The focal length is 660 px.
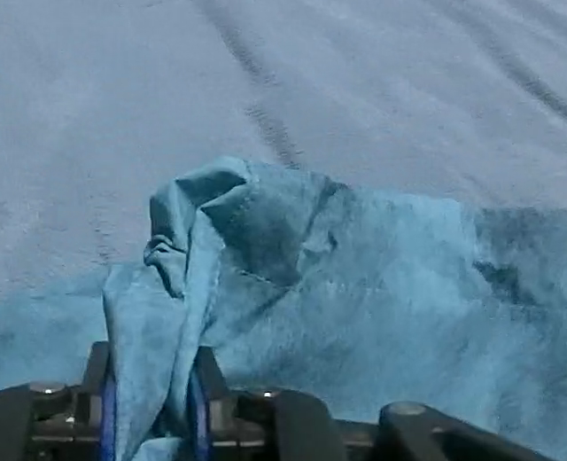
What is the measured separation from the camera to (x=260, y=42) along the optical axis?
516mm

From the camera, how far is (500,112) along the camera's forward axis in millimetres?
499

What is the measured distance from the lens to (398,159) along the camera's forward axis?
16.66 inches

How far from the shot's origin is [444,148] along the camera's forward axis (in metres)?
0.445

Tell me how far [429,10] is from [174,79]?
0.298 meters

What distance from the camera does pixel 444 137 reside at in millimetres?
455

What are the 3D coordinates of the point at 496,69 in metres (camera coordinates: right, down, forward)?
(0.196, -0.138, 0.554)

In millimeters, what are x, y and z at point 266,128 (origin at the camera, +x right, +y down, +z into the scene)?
(-11, -67, 432)

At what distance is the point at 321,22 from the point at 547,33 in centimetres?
25.4

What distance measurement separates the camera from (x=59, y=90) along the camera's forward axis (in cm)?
42.9

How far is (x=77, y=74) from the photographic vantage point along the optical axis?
1.468 feet

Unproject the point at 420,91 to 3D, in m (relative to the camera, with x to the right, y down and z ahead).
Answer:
(0.110, -0.106, 0.499)

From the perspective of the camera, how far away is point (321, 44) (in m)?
0.528

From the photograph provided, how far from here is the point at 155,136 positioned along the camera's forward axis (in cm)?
40.9
